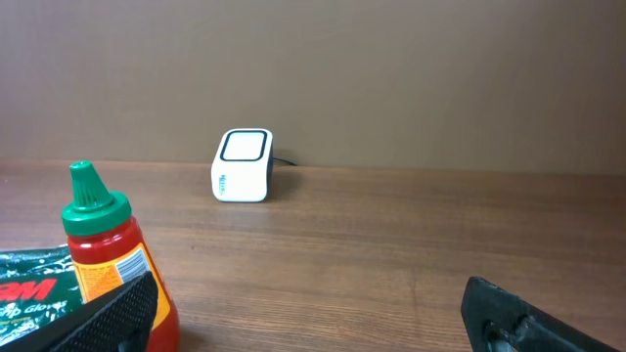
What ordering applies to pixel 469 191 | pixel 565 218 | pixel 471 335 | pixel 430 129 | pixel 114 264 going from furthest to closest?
pixel 430 129 > pixel 469 191 > pixel 565 218 > pixel 114 264 > pixel 471 335

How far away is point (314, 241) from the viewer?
1.382 feet

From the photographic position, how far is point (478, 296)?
0.09 meters

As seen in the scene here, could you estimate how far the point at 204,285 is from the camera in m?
0.35

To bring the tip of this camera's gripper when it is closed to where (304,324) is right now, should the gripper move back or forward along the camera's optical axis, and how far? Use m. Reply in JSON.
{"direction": "forward", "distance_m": 0.209}

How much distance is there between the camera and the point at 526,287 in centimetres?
33.9

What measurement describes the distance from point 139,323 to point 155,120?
25.05 inches

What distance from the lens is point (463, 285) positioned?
0.34 meters

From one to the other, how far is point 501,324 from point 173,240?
0.43 meters

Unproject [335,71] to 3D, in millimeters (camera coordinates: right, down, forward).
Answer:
(44, -182, 561)

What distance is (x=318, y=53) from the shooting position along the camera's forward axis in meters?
0.55

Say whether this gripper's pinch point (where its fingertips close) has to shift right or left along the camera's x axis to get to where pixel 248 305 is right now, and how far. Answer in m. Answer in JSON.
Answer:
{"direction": "left", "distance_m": 0.063}

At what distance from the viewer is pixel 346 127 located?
602 mm

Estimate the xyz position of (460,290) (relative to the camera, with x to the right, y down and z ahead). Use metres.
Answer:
(0.161, 0.124, 0.338)

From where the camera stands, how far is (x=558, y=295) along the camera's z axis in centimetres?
32.9

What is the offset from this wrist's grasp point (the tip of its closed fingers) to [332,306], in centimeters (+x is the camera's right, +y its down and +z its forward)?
(2.3, 9.9, 22.7)

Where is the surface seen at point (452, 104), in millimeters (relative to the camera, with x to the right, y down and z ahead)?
(252, -126, 560)

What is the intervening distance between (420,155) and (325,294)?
0.37 m

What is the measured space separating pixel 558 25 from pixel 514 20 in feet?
0.22

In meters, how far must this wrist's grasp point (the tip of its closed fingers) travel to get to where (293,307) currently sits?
0.25

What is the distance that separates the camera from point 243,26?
1.792 feet

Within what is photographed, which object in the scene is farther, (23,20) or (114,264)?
(23,20)

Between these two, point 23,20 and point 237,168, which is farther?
point 23,20

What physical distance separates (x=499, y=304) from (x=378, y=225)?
380 mm

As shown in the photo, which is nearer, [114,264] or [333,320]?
[114,264]

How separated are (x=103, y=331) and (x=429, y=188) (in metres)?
0.54

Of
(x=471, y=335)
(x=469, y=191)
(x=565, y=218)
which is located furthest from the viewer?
(x=469, y=191)
